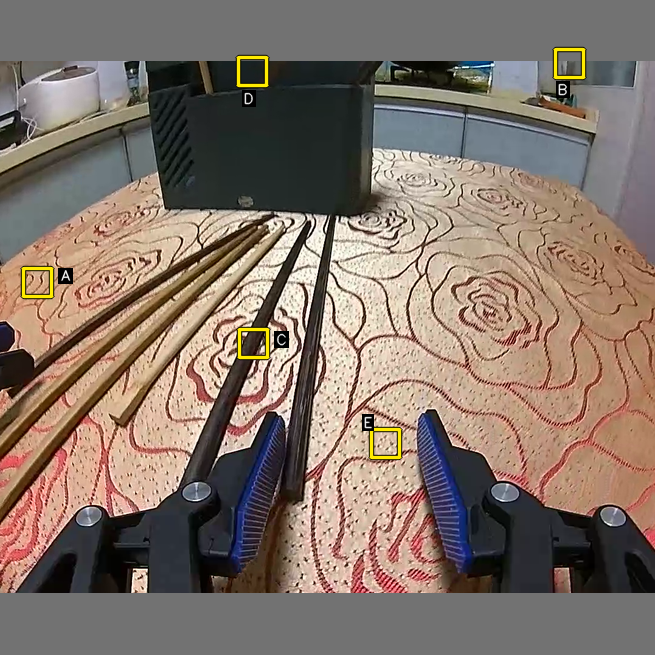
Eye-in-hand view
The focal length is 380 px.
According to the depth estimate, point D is 285mm from the camera.
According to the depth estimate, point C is 178mm from the camera.
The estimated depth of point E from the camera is 135mm.
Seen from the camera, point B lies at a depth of 963mm.
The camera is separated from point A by 250mm.
